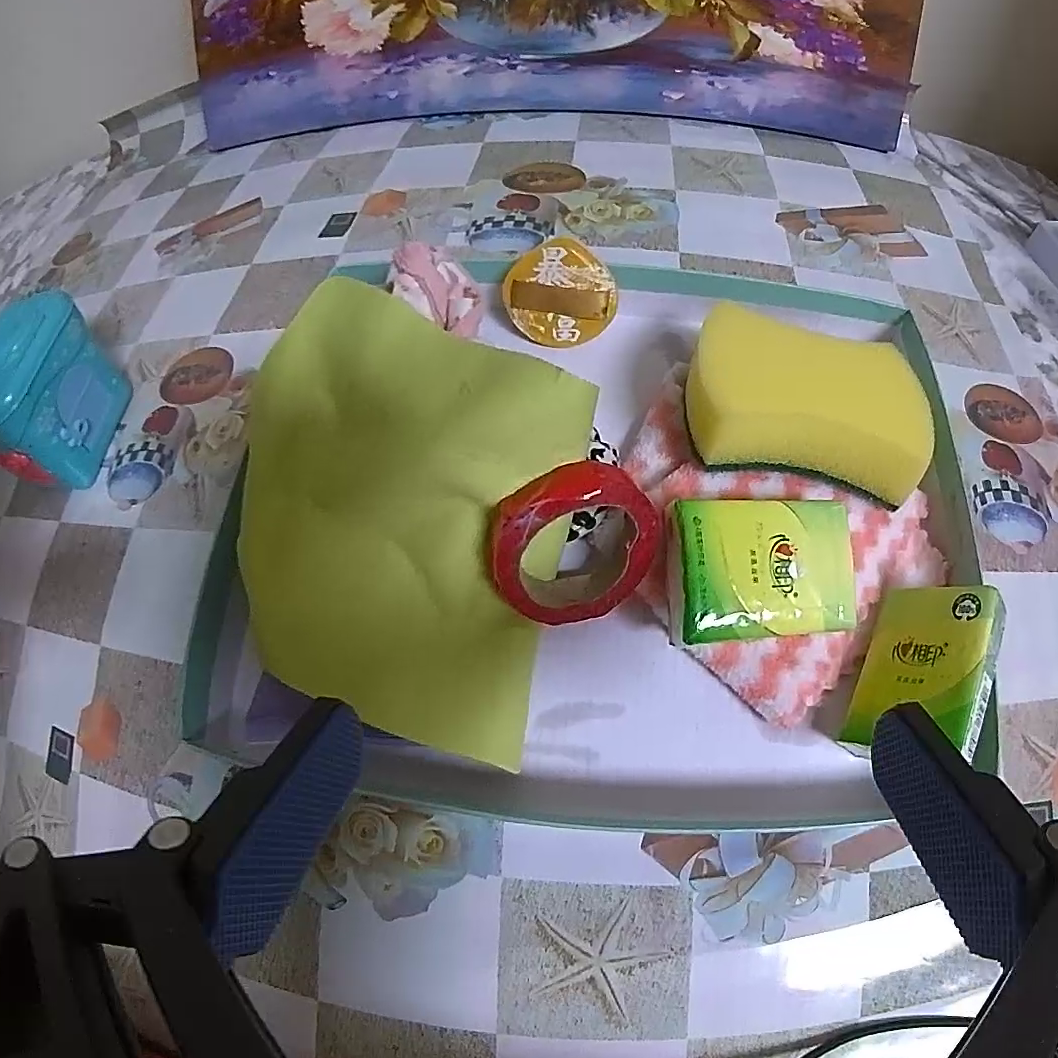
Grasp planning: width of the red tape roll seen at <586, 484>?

about 57 millimetres

